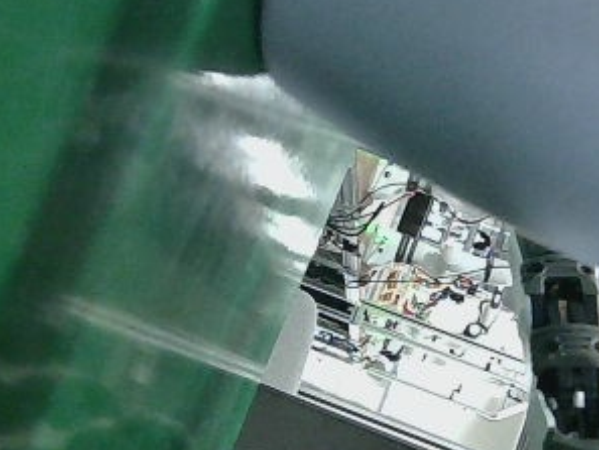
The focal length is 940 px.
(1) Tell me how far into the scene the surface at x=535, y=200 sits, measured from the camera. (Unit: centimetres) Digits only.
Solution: 12
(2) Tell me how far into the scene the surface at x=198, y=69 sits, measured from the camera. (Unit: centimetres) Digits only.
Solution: 11
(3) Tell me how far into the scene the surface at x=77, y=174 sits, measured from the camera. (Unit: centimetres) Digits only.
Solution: 8
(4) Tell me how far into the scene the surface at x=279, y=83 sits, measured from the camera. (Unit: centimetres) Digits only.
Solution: 14
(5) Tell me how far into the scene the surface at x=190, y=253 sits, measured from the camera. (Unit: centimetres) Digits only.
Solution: 13
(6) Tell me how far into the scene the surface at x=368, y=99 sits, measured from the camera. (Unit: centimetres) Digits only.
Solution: 13
